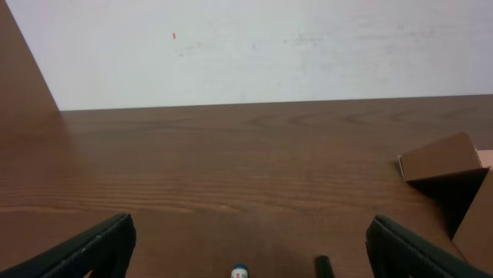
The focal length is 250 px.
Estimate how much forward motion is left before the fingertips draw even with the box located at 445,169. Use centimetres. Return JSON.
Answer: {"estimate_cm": 15.4}
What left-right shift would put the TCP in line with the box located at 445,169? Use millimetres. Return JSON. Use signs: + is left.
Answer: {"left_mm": -211}
